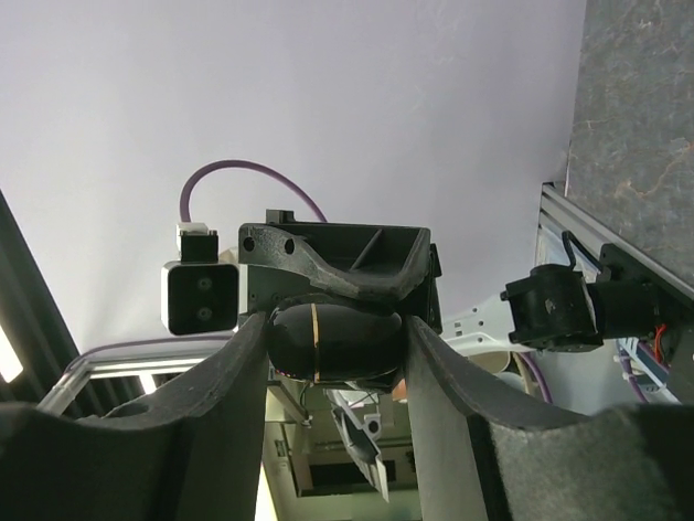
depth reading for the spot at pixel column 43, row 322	238.1 cm.
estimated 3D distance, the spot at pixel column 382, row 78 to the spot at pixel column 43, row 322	253.6 cm.
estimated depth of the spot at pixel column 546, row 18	61.7 cm.
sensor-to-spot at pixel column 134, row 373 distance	87.8 cm.
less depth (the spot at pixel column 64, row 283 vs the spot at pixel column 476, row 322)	The spot at pixel column 476, row 322.
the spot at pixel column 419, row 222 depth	76.0 cm.
